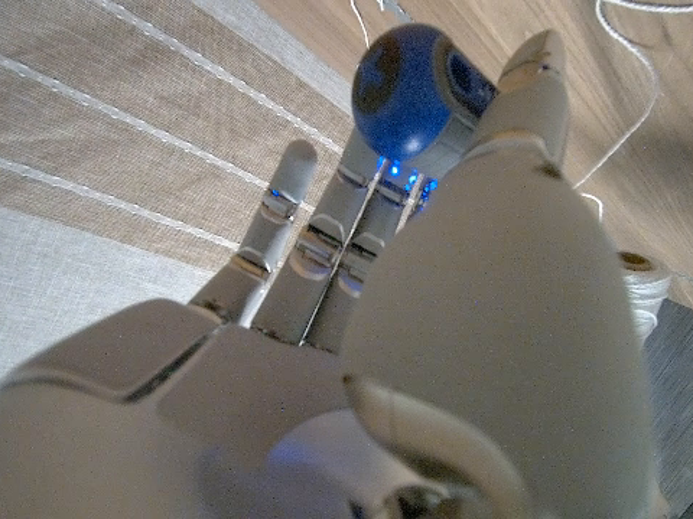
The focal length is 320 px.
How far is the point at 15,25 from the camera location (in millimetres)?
360

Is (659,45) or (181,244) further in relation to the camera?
(181,244)

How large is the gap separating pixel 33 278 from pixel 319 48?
1.605 feet

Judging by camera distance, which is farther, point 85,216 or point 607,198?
point 85,216

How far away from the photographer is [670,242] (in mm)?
383

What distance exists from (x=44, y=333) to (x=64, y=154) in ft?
0.794

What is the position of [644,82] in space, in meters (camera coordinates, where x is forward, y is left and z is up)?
(0.196, -0.181, 0.099)

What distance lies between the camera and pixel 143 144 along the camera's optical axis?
0.439 m

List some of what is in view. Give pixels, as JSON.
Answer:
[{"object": "handle", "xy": [400, 88]}]

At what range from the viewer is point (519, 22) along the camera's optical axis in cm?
20.8

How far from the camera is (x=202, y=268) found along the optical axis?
524 mm

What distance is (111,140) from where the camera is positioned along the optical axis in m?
0.425

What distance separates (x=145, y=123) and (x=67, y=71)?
3.42 inches

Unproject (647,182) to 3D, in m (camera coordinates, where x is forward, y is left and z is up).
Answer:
(0.294, -0.277, 0.065)

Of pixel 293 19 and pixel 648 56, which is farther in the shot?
pixel 293 19

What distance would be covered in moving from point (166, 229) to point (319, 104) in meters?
0.296

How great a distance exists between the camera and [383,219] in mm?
122

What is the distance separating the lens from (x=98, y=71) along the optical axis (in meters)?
0.398
